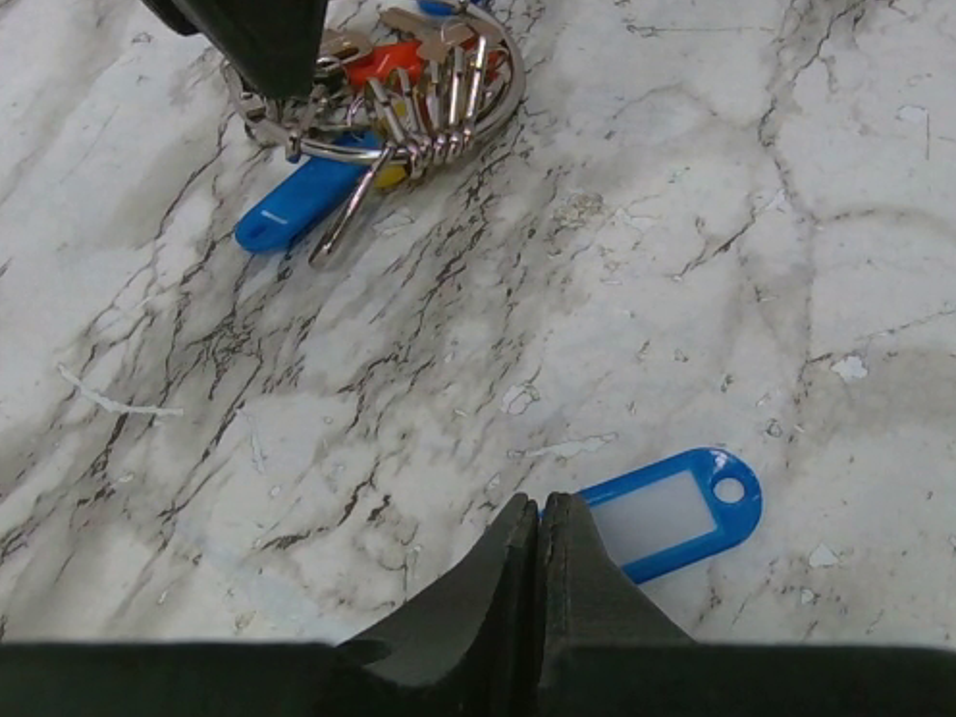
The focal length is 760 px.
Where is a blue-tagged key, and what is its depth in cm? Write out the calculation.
Location: (675, 513)
Edge pixels: (659, 463), (696, 561)
Apparent size = √((696 - 659)² + (561 - 463)²) = 105 px
Physical size ≈ 2.2 cm
Depth = focal length × physical size / apparent size = 760 × 2.2 / 105 = 15.9 cm
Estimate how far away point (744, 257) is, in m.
0.182
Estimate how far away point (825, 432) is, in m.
0.157
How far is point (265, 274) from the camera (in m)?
0.200
